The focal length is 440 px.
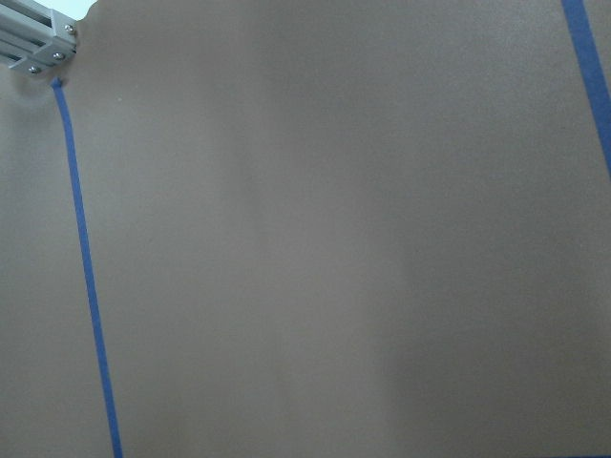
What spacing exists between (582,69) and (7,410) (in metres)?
0.55

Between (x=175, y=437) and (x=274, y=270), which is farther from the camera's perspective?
(x=175, y=437)

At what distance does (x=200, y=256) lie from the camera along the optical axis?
34.3cm

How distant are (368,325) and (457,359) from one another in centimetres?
5.8

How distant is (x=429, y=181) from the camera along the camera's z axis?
10.89 inches

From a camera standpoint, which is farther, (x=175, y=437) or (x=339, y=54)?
(x=175, y=437)

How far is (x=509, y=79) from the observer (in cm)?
25.9

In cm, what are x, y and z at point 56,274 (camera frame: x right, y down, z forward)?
(-22.9, 4.3, 40.5)

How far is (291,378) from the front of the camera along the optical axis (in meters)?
0.31

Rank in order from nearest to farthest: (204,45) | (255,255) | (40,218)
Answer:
(255,255), (204,45), (40,218)

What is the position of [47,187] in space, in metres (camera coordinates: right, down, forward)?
(-0.243, -0.038, 0.413)

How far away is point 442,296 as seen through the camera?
272 millimetres

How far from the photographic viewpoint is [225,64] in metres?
0.34

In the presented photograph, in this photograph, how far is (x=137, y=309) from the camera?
0.37m

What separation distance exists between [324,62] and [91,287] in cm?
27.5

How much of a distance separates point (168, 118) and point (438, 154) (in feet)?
0.71

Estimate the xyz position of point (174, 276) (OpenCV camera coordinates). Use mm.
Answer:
(-105, 39, 353)

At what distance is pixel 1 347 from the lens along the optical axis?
43.4 cm

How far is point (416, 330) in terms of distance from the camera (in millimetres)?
277

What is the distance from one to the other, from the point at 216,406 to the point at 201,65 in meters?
0.27

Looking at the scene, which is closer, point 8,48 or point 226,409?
point 226,409

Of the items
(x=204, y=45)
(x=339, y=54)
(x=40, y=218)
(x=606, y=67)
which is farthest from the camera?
(x=40, y=218)

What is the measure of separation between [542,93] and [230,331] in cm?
25.9
